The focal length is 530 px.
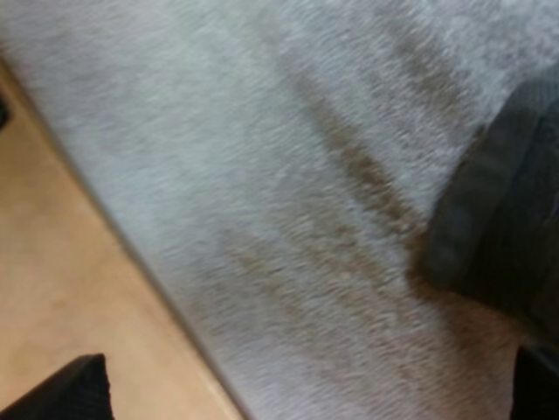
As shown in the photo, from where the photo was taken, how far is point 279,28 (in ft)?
0.754

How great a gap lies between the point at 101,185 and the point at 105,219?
16 mm

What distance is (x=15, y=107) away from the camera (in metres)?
0.249

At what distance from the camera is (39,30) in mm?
245

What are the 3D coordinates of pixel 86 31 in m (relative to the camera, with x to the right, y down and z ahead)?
(-0.090, -0.084, 0.242)

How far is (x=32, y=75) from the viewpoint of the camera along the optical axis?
0.247 metres

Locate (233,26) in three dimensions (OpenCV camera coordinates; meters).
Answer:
(-0.023, -0.083, 0.232)

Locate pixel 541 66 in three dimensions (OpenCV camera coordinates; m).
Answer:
(0.103, -0.061, 0.216)

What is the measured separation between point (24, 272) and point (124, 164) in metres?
0.072

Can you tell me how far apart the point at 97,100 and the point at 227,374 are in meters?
0.138

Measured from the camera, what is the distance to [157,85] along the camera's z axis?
23.9 cm

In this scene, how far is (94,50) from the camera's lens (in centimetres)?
24.2

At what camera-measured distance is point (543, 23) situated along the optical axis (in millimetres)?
215

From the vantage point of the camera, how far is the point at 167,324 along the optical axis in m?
0.247

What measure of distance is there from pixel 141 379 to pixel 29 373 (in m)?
0.057

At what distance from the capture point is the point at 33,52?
0.246 metres

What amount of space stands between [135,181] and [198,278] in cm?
5.3

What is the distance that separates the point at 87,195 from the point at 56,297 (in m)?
0.051
